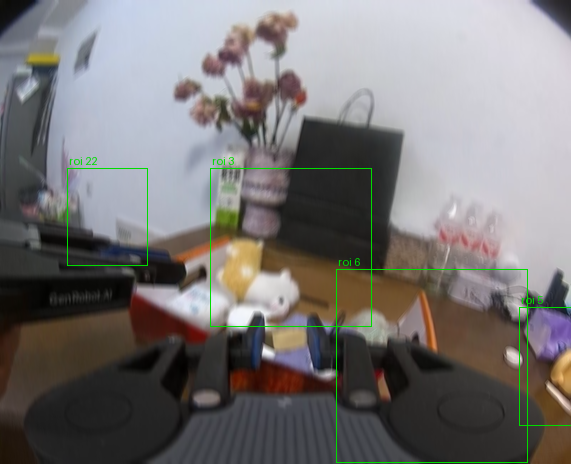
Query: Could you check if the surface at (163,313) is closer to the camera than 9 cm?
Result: no
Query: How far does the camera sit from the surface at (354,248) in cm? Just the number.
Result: 60.2
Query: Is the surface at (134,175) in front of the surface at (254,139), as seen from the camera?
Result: no
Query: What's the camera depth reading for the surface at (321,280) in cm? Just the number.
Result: 41.2
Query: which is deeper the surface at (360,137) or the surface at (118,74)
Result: surface at (118,74)
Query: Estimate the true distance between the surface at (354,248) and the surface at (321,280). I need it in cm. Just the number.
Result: 22.4
